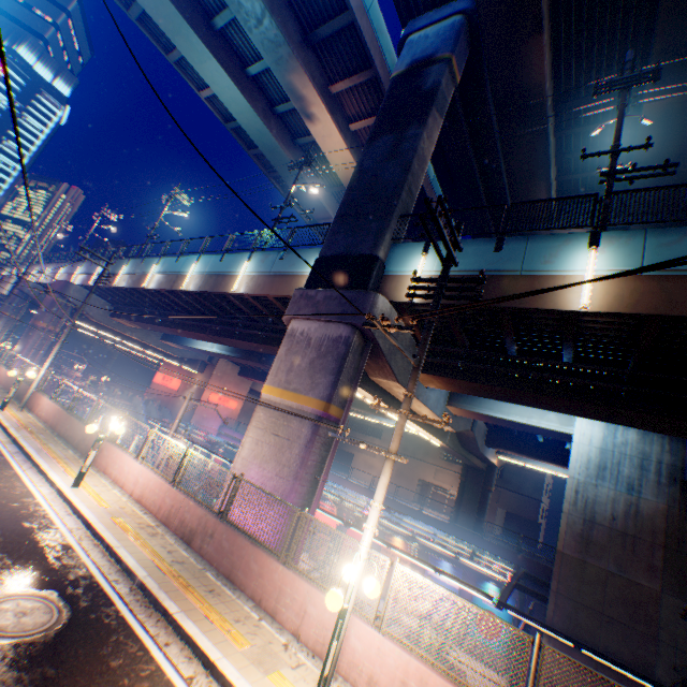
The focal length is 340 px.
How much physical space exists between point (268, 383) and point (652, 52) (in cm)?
2202

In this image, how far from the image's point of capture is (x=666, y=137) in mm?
18125

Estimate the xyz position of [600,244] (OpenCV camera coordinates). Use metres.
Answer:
(7.17, -2.77, 9.58)

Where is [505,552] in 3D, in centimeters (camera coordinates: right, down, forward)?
(1155, 1493, 2456)

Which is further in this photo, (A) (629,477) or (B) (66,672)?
(A) (629,477)

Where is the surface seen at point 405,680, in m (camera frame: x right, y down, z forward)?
(1.07, 5.85, 5.97)

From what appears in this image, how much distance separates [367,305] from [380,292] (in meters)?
1.26

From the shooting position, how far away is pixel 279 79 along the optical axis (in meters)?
21.1

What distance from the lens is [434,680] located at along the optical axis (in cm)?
577

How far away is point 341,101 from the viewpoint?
22.9 meters

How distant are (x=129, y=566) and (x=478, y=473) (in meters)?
34.7

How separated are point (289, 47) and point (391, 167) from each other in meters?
11.3

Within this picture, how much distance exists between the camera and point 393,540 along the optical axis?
2845cm

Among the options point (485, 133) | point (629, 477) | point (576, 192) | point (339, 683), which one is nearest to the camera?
point (339, 683)

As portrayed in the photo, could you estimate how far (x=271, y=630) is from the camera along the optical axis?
23.5 ft

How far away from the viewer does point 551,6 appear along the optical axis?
16.2m

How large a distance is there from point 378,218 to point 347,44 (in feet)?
44.5

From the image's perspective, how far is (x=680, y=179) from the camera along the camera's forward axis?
1984 centimetres

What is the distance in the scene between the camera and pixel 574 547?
45.6ft

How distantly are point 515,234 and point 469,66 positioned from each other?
1283cm

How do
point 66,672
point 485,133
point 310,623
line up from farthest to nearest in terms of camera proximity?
point 485,133, point 310,623, point 66,672

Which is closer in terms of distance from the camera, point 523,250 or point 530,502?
point 523,250

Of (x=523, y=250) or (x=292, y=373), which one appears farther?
(x=292, y=373)
